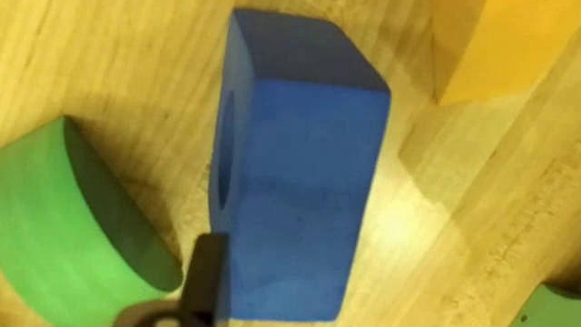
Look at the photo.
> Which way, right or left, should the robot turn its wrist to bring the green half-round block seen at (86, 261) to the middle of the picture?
Left
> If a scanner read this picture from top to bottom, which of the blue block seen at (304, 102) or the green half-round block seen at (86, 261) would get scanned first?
The blue block
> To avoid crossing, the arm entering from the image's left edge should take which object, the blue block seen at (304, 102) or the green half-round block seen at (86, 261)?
The green half-round block
